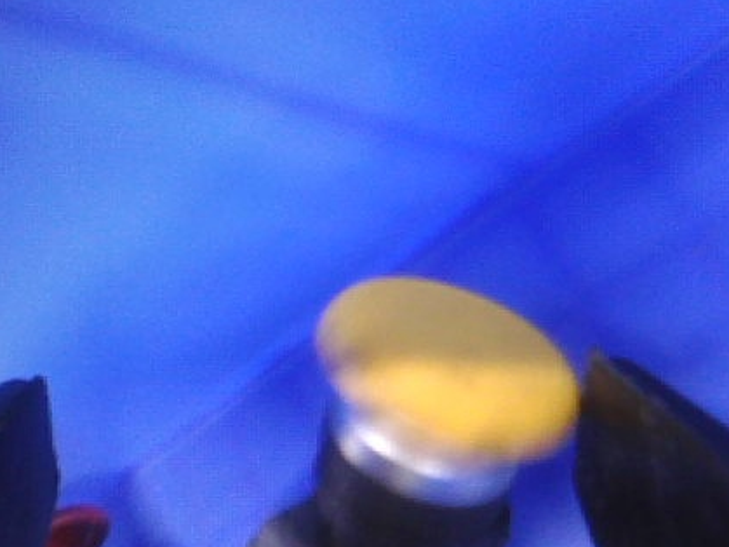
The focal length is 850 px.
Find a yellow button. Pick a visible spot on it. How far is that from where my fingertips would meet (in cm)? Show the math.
Where the fingertips would meet: at (319, 433), depth: about 11.7 cm
Yellow button: at (425, 356), depth: about 12.9 cm
Forward = object depth - fingertip depth = 12.9 - 11.7 = 1.2 cm
Right of the fingertips: about 1.6 cm
Down from the fingertips: about -0.8 cm
Straight-line distance = sqrt(forward^2 + right^2 + down^2) = sqrt(1.2^2 + 1.6^2 + (-0.8)^2) = 2.2 cm
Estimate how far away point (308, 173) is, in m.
0.130
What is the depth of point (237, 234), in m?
0.137
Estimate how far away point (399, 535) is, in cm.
13.7
